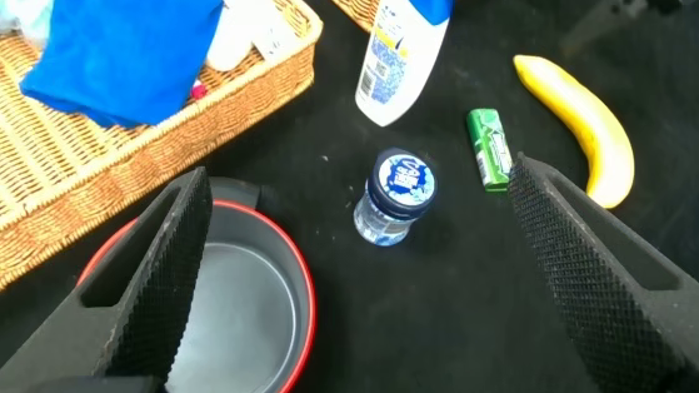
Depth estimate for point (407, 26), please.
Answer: Roughly 294 mm
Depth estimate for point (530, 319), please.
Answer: Roughly 340 mm
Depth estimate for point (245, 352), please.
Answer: Roughly 292 mm
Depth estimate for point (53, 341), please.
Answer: Roughly 67 mm
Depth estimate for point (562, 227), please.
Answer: Roughly 107 mm
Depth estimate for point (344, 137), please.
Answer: Roughly 383 mm
